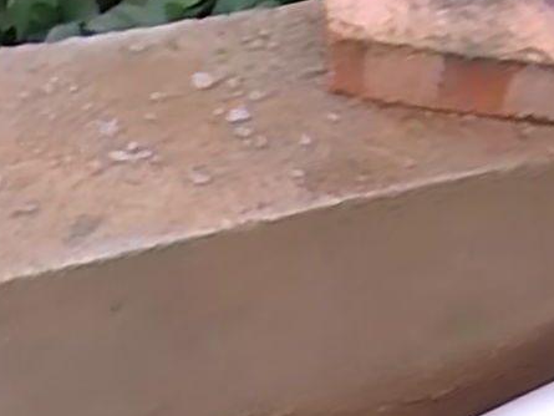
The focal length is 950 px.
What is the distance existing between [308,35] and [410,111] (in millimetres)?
120

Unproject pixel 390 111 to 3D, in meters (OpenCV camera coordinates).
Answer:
(0.083, -0.070, 0.704)

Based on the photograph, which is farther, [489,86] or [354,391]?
[354,391]

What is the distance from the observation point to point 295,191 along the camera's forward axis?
0.64 m

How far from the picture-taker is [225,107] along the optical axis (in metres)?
0.70

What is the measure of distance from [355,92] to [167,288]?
20.9 centimetres

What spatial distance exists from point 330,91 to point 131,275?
0.22 metres

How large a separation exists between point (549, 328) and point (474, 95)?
259mm

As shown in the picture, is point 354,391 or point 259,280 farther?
point 354,391

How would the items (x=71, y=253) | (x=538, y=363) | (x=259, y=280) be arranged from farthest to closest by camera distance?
1. (x=538, y=363)
2. (x=259, y=280)
3. (x=71, y=253)

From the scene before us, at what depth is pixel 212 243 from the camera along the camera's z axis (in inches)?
23.98

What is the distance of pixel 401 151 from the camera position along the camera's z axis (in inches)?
26.22

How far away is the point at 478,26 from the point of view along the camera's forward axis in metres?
0.70

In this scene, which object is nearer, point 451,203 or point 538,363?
point 451,203

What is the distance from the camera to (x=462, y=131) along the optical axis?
2.280ft

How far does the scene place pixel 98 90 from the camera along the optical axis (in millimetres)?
706

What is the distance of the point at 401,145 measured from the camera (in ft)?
2.20

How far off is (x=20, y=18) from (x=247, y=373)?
1.883ft

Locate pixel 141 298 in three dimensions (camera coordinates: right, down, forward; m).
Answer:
(-0.088, 0.058, 0.613)

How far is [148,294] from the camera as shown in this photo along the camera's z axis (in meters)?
0.61

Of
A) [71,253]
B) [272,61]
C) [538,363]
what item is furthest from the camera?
[538,363]

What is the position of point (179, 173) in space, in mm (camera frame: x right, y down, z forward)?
(-65, -23, 643)

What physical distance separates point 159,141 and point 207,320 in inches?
5.05
